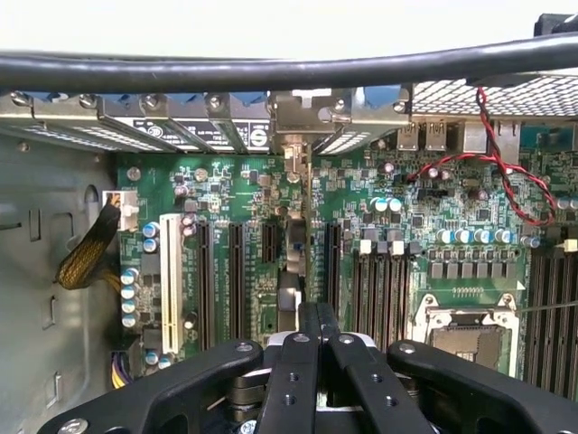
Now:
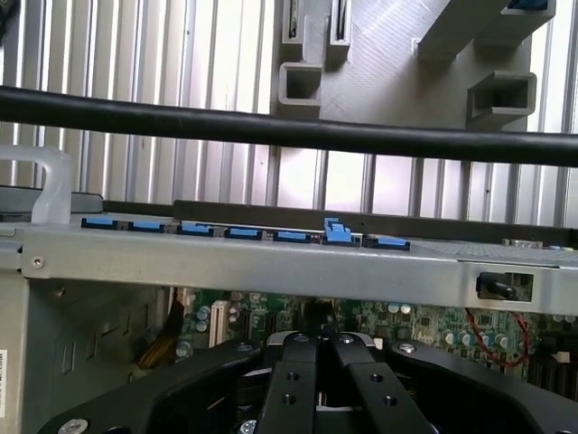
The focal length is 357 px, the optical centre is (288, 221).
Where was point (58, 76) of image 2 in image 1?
out of view
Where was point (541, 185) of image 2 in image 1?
hidden
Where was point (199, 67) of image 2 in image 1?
out of view
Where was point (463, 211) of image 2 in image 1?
hidden
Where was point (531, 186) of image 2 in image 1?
hidden
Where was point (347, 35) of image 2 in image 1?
out of view
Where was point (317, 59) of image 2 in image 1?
out of view
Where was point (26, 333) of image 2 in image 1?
out of view
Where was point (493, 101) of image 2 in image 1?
out of view
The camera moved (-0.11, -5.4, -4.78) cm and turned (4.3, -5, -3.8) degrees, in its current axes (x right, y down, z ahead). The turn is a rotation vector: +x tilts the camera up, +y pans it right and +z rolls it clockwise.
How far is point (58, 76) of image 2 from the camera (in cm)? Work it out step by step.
Match in image 1: out of view, so can't triangulate
Depth by eye: about 29.5 cm
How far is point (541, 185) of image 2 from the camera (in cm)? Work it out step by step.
Match in image 1: hidden, so can't triangulate
Depth by eye: about 29.1 cm
